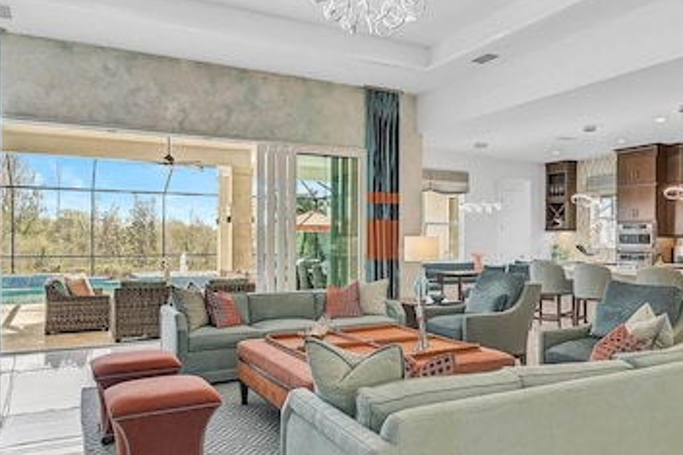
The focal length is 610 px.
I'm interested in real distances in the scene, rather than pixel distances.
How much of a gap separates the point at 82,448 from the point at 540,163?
34.9 ft

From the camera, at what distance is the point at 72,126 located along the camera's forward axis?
683cm

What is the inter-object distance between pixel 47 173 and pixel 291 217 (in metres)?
5.95

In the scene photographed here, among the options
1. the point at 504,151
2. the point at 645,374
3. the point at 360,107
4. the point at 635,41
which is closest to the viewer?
the point at 645,374

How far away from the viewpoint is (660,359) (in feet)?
8.83

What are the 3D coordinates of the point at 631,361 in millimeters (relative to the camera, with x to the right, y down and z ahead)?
(1316, 605, 2625)

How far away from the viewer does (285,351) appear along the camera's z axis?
14.6 ft

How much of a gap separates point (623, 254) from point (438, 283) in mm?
3379

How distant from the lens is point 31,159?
11.5 metres

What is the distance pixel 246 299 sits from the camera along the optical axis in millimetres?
6169

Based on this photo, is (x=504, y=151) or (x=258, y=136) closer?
(x=258, y=136)

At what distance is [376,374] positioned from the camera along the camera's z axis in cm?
238

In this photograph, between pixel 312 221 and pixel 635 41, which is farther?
pixel 312 221

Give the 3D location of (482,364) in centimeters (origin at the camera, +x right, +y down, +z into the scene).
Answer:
(99, 96, 414)

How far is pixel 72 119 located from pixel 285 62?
7.71 feet

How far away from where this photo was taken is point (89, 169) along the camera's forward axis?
12.0 meters

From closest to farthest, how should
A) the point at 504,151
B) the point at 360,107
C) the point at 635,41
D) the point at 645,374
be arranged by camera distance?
the point at 645,374, the point at 635,41, the point at 360,107, the point at 504,151

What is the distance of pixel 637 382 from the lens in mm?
2430

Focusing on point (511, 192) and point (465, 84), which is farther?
point (511, 192)

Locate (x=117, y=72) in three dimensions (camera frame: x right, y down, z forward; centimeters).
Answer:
(-241, -168, 702)

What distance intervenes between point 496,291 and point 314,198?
10.0 feet

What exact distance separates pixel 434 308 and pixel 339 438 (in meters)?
4.63

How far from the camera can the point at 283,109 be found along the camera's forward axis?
25.8 feet
